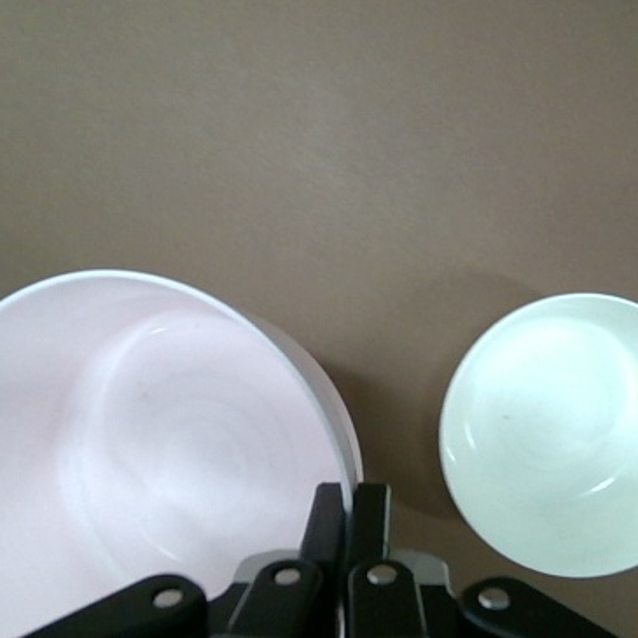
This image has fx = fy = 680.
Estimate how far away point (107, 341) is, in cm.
17.7
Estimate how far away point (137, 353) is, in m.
0.181
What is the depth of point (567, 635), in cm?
10.0
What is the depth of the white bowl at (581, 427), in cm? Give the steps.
True span ~ 12.0 cm
Edges: (582, 294), (582, 575)
Span in pixels = 575 - 294 = 281 px
Depth = focal length * true span / span in pixels = 680 * 12.0 / 281 = 29.0 cm
